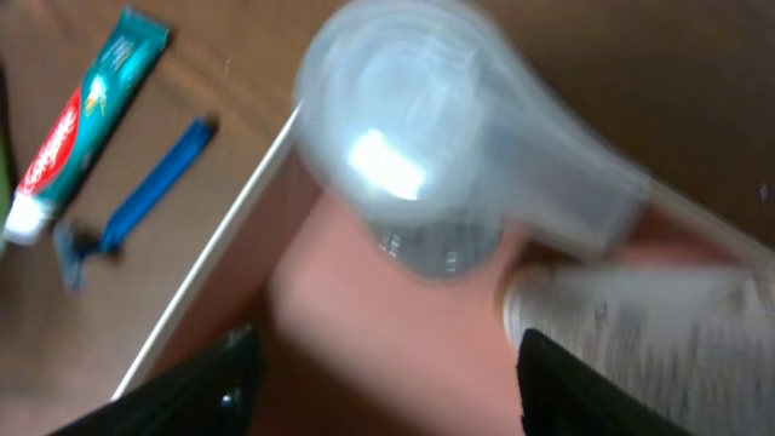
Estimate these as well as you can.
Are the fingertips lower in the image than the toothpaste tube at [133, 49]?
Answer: Yes.
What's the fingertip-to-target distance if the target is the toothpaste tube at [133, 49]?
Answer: 237mm.
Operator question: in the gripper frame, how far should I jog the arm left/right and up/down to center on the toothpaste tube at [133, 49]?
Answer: 147mm left, 66mm up.
